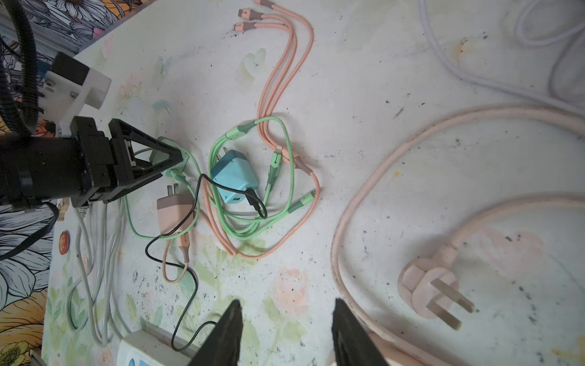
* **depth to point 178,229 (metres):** 0.267
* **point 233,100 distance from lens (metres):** 0.269
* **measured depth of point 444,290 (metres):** 0.132
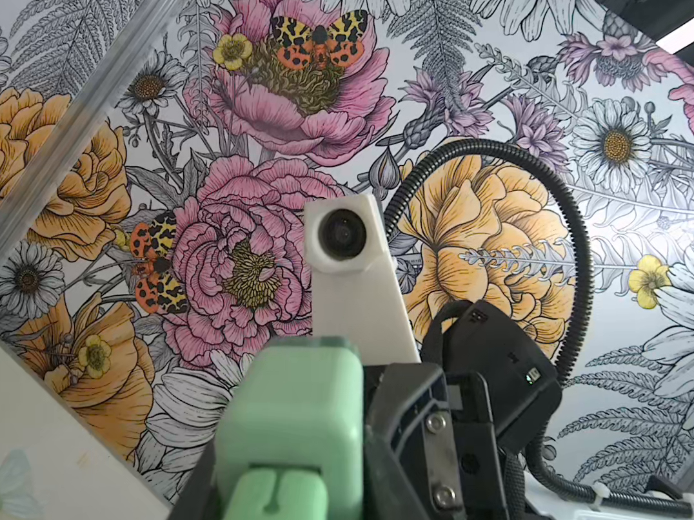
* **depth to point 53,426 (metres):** 0.566
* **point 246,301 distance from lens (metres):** 0.686
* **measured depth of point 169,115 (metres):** 0.671
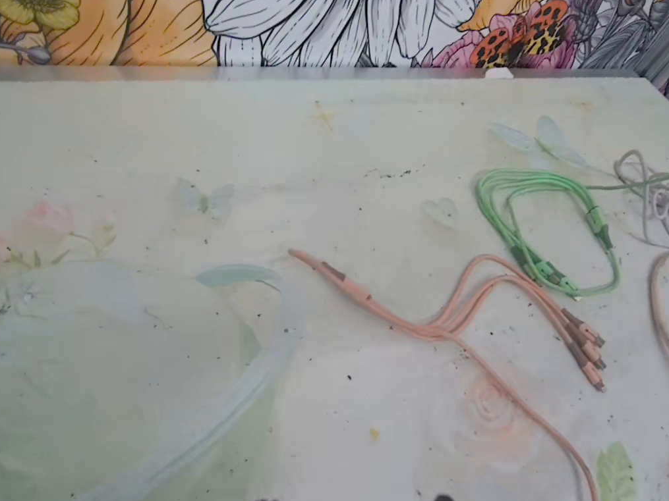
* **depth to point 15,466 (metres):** 0.207
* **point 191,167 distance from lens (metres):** 0.339
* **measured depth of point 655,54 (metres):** 0.711
